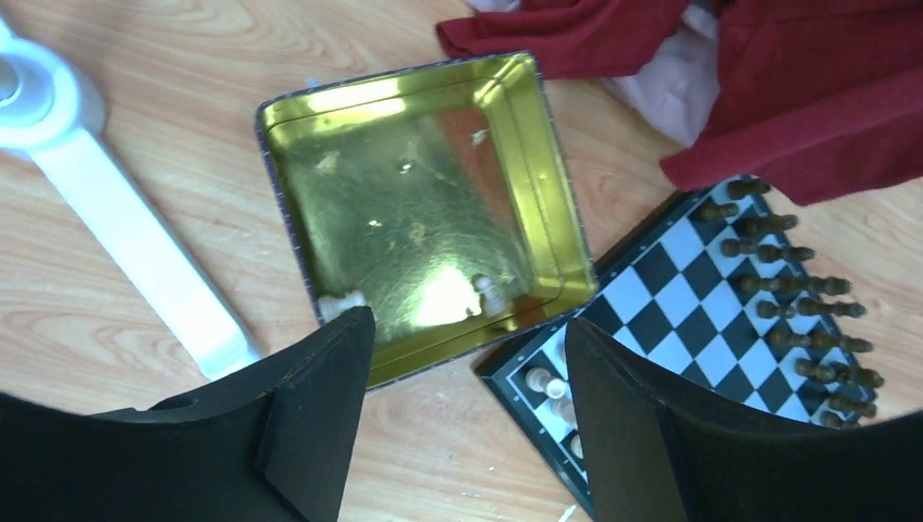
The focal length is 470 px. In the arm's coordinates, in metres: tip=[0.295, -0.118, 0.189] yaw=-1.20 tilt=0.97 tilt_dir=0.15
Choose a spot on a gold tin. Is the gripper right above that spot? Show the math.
Gold tin: at (415, 162)
Where the gripper would land: (389, 307)
Offset right in the picture ≈ 0.014 m
Offset up in the picture ≈ 0.100 m
Picture right, in the arm's axes = (cos(yaw), sin(yaw)) = (cos(-1.20), sin(-1.20)) = (0.362, -0.932)
Picture up, in the arm's axes = (-sin(yaw), cos(yaw)) = (0.932, 0.362)
Move = offset right · picture right + offset up · picture up = 0.014 · (0.362, -0.932) + 0.100 · (0.932, 0.362) = (0.098, 0.023) m
Target = tip + move = (0.295, -0.118) + (0.098, 0.023) = (0.393, -0.095) m
Distance to move = √(0.098² + 0.023²) = 0.101 m
Lined up (within 0.02 m)? 0.101 ≥ 0.02, so no
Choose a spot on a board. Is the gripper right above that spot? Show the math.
Board: at (671, 307)
Where the gripper would land: (389, 307)
Offset right in the picture ≈ 0.218 m
Offset up in the picture ≈ 0.003 m
Picture right, in the arm's axes = (cos(yaw), sin(yaw)) = (cos(-1.20), sin(-1.20)) = (0.362, -0.932)
Picture up, in the arm's axes = (-sin(yaw), cos(yaw)) = (0.932, 0.362)
Move = offset right · picture right + offset up · picture up = 0.218 · (0.362, -0.932) + 0.003 · (0.932, 0.362) = (0.082, -0.202) m
Target = tip + move = (0.295, -0.118) + (0.082, -0.202) = (0.377, -0.320) m
Distance to move = √(0.082² + (-0.202)²) = 0.218 m
Lined up (within 0.02 m)? 0.218 ≥ 0.02, so no
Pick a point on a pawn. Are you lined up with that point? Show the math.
Pawn: at (713, 211)
Where the gripper would land: (389, 307)
Offset right in the picture ≈ 0.249 m
Offset up in the picture ≈ 0.079 m
Picture right, in the arm's axes = (cos(yaw), sin(yaw)) = (cos(-1.20), sin(-1.20)) = (0.362, -0.932)
Picture up, in the arm's axes = (-sin(yaw), cos(yaw)) = (0.932, 0.362)
Move = offset right · picture right + offset up · picture up = 0.249 · (0.362, -0.932) + 0.079 · (0.932, 0.362) = (0.164, -0.203) m
Target = tip + move = (0.295, -0.118) + (0.164, -0.203) = (0.459, -0.321) m
Distance to move = √(0.164² + (-0.203)²) = 0.261 m
Lined up (within 0.02 m)? 0.261 ≥ 0.02, so no
